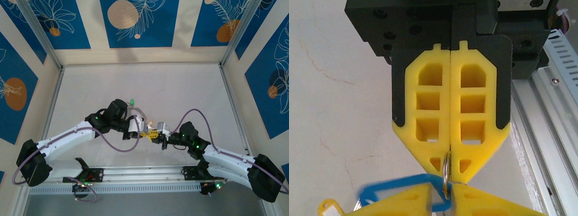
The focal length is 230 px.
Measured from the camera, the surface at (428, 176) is 9.7 cm away.
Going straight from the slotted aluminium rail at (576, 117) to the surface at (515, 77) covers 19.9 cm.
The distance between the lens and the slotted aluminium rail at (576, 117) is 29.3 cm.
